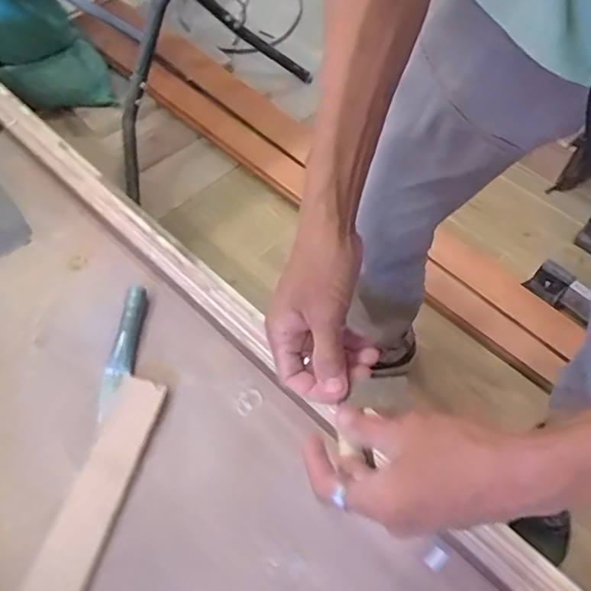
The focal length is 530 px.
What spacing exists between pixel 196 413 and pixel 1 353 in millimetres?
298

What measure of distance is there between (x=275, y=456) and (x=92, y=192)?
519 mm

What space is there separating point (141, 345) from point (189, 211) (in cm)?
70.7

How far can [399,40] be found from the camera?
37.4 cm

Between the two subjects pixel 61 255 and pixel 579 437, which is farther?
pixel 61 255

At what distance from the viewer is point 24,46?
134.8 centimetres

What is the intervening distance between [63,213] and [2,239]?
97 mm

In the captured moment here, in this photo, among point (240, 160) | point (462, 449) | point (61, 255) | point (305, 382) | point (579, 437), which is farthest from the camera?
point (240, 160)

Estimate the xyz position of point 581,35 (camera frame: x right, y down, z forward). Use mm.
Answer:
(208, -189, 387)

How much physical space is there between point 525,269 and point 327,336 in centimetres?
104.8

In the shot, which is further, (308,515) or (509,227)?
(509,227)

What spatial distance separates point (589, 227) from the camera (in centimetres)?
123.0

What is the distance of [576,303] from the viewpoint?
1160 mm

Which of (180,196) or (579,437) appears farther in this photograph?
(180,196)

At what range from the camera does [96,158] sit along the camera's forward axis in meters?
1.46

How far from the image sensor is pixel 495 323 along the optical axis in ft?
3.76

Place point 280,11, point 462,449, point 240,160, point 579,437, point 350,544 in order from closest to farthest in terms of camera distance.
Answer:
point 579,437
point 462,449
point 350,544
point 240,160
point 280,11

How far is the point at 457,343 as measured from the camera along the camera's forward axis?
1109 mm

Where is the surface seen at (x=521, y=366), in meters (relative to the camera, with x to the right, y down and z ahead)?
(0.458, 0.144, 1.078)

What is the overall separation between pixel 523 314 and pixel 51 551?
1043 millimetres

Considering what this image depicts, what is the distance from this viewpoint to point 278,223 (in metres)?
1.31

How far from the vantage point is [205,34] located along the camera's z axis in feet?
5.33

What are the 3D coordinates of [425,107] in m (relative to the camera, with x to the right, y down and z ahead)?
(0.129, -0.186, 0.528)
